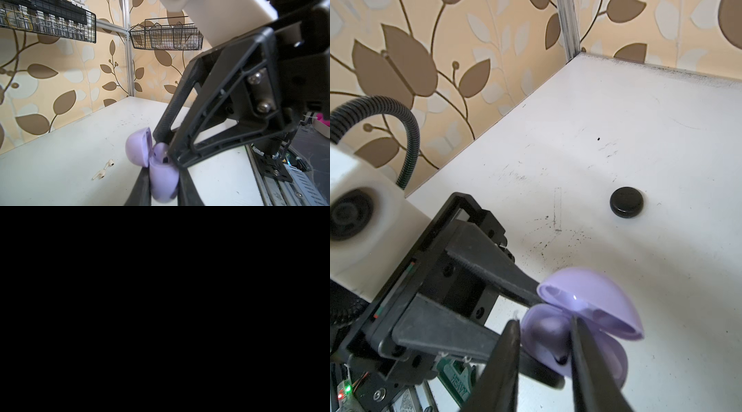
Which sits in front relative to the camera, the surface at (197, 81) or the surface at (48, 47)? Format: JSON
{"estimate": "surface at (197, 81)"}
How much distance separates the camera from the charging case at (163, 185)? Use cm. Format: JSON
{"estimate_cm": 6.9}
Please compute the straight-line distance between the charging case at (163, 185) and the surface at (197, 81). Use cm. Format: JSON
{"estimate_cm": 7.9}
Distance of the surface at (85, 47) from the lens? Use cm. Format: JSON
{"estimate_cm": 55.8}
Which is closer: the surface at (28, 87), the surface at (189, 55)? Format: JSON
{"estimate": "surface at (28, 87)"}
Roughly how far is the surface at (38, 133) from the surface at (189, 55) in the actual scene? Use cm. Format: JSON
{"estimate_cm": 77.5}
